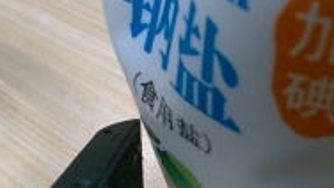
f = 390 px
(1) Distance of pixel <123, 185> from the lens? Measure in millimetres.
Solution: 83
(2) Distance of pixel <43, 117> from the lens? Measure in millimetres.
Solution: 189
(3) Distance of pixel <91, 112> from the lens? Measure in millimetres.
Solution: 189
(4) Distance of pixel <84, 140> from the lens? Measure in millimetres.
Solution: 177
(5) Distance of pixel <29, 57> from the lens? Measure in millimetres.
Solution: 221
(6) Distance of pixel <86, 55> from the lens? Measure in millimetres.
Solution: 218
